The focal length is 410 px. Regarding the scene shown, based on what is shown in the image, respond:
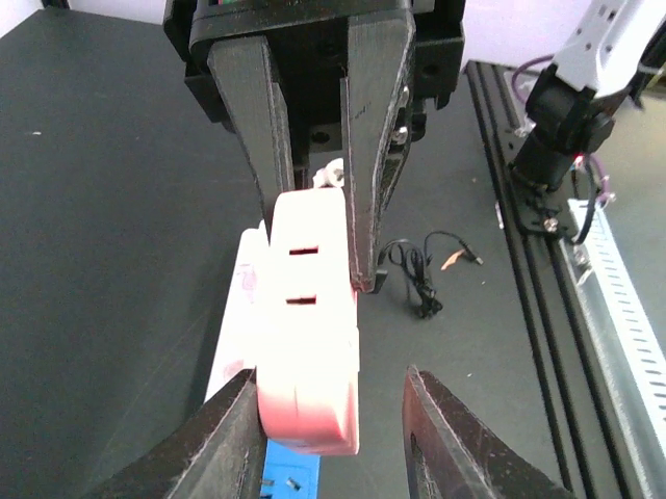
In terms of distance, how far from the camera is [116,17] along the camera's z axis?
0.687 m

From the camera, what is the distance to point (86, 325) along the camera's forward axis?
1.122 ft

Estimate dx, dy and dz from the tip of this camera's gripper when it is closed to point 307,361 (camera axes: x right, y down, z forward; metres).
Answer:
(-0.006, -0.011, -0.013)

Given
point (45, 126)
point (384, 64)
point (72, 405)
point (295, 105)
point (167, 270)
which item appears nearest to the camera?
point (384, 64)

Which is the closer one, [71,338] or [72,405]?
[72,405]

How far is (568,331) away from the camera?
0.405m

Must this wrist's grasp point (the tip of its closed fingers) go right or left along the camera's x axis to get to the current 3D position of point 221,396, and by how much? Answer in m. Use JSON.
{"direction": "left", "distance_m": 0.022}

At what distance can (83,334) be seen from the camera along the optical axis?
337 millimetres

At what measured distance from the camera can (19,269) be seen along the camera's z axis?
365mm

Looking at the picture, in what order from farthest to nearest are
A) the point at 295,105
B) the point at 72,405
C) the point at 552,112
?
the point at 552,112, the point at 72,405, the point at 295,105

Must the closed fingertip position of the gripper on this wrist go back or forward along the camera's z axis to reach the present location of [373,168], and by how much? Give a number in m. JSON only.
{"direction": "forward", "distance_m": 0.020}

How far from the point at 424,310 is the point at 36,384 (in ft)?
1.067

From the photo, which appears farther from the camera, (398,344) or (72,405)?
(398,344)

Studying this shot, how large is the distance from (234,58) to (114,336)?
293 millimetres

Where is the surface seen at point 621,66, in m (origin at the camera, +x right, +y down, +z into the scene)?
(0.269, -0.175, 0.378)

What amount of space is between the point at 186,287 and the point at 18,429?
0.516 feet

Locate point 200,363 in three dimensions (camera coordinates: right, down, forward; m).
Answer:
(-0.110, 0.091, 0.335)

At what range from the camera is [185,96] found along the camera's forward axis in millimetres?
558

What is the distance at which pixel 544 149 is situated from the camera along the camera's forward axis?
0.477 m

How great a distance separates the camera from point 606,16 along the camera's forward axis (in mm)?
365

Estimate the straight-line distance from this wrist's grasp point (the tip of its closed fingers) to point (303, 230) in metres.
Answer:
0.040

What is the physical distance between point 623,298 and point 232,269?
1.364ft

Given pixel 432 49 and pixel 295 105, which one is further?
pixel 295 105

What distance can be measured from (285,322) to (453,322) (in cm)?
33.2

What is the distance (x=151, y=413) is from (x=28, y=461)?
8.0cm

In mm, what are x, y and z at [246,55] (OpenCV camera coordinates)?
(-27, -61, 126)

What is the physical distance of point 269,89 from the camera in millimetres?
123
